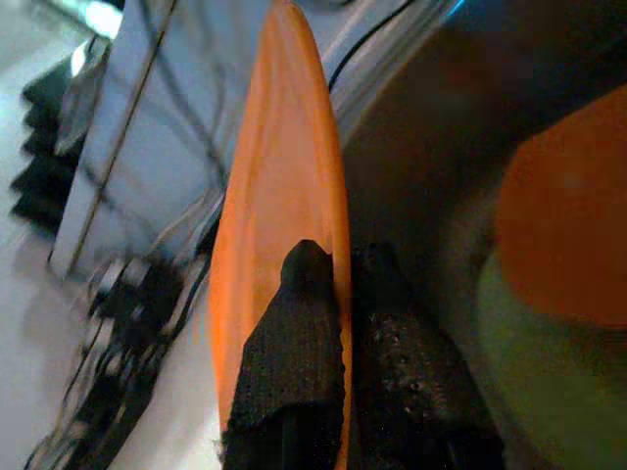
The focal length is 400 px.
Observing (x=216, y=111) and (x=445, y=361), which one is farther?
(x=216, y=111)

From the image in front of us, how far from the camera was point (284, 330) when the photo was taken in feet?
0.216

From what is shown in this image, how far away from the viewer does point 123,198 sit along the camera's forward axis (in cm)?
64.4

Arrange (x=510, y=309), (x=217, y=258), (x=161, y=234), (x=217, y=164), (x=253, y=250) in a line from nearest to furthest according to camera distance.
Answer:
(x=253, y=250), (x=217, y=258), (x=510, y=309), (x=217, y=164), (x=161, y=234)

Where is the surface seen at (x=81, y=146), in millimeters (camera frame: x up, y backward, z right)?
(122, -557, -334)

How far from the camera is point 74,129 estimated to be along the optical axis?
50.9 centimetres

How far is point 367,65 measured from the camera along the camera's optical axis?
41.1 centimetres

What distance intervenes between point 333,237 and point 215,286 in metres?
0.174

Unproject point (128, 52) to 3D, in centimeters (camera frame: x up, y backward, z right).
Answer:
(20.7, -44.8, -21.5)

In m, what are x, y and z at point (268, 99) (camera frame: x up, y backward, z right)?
(0.060, -0.178, -0.021)

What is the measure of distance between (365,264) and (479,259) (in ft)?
1.097

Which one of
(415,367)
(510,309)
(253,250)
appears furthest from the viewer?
(510,309)

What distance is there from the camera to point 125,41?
439mm

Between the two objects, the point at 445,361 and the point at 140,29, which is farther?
the point at 140,29

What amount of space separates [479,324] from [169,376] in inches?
15.63

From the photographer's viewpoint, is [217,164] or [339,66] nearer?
[339,66]

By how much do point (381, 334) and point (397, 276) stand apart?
0.015 meters

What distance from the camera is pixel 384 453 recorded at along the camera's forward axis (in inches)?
2.41

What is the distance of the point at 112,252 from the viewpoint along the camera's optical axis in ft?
2.504

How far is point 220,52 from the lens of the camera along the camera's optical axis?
1.452ft

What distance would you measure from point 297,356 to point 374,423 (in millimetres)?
17

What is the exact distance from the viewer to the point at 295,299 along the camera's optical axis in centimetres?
7.2

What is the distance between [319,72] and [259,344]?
0.223ft
